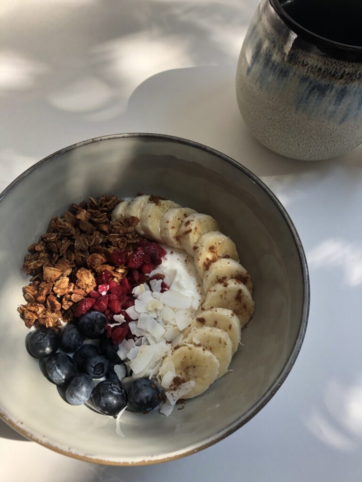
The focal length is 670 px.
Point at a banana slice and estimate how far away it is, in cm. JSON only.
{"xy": [195, 367], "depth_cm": 36.5}
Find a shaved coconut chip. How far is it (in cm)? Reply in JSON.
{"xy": [175, 300], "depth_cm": 39.2}
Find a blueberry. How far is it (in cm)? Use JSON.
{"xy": [144, 395], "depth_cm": 35.8}
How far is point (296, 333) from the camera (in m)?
0.346
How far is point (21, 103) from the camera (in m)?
0.459
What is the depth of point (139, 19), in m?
0.500
